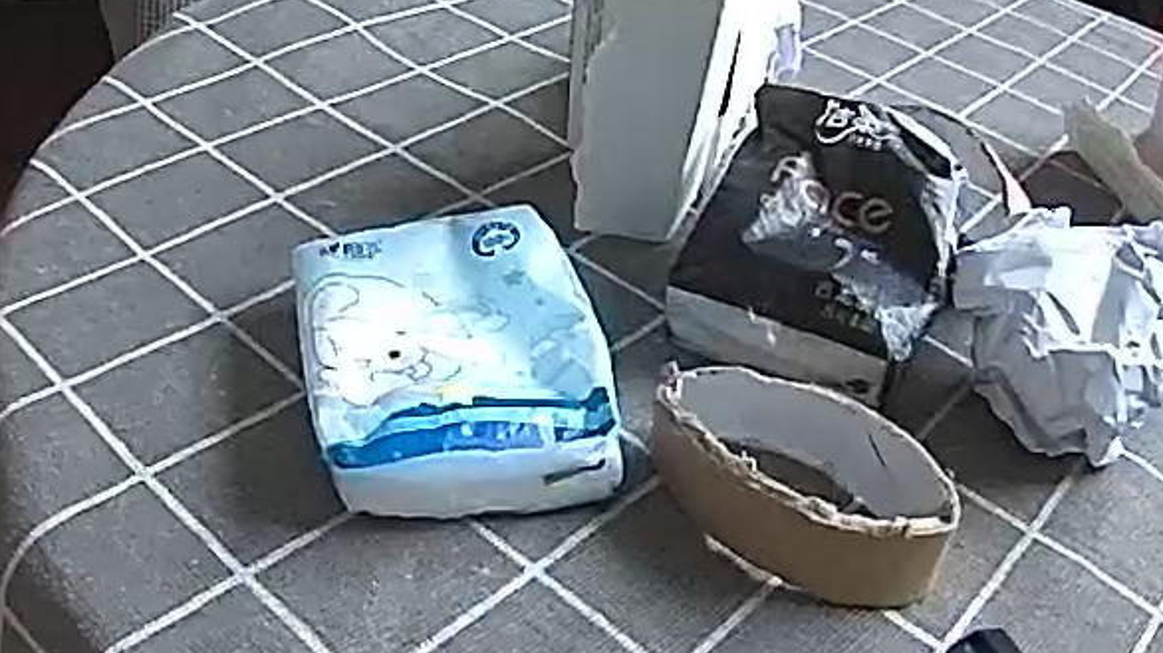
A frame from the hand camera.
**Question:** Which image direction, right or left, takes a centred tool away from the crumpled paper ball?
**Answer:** Left.

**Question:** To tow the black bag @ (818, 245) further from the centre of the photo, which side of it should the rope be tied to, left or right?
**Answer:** Right.

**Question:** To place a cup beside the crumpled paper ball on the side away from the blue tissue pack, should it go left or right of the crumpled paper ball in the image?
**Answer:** Right.

